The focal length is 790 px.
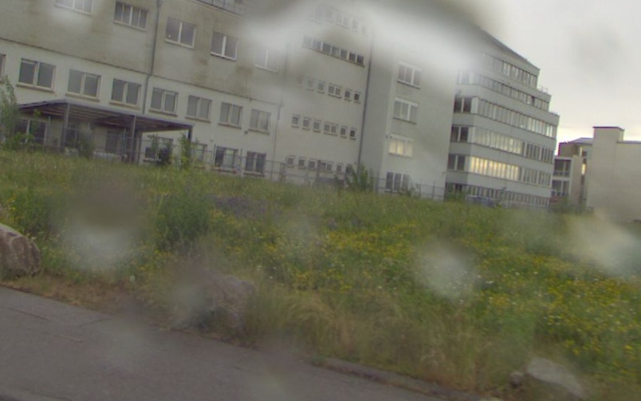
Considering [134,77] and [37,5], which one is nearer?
[37,5]

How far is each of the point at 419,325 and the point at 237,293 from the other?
63.1 inches

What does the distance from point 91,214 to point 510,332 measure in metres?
7.40

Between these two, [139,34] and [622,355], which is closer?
[622,355]

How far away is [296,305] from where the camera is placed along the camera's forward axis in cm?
748

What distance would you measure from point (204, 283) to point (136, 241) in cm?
401

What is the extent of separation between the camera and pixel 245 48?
5947 cm

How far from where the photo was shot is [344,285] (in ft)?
29.1

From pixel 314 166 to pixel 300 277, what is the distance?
196 feet

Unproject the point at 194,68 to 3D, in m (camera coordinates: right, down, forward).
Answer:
(-9.02, -9.05, 55.17)

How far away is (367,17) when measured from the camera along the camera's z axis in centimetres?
7262

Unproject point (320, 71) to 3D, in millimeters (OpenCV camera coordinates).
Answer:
(-48, -10733, 67763)

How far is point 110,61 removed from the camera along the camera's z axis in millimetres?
48940

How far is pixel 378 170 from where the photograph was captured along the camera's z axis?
2872 inches

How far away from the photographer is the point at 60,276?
8.40m

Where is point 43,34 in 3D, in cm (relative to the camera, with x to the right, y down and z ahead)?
(-1636, -941, 4458)

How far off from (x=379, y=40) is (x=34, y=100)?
123 feet

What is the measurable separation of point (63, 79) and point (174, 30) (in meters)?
14.0

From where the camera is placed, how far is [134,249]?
9.43 metres

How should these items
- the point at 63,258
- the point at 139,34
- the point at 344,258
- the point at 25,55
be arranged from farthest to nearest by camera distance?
the point at 139,34 → the point at 25,55 → the point at 344,258 → the point at 63,258

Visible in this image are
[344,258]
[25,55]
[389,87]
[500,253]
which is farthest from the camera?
[389,87]

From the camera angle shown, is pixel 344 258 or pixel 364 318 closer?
pixel 364 318

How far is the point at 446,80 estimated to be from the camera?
81.2 metres
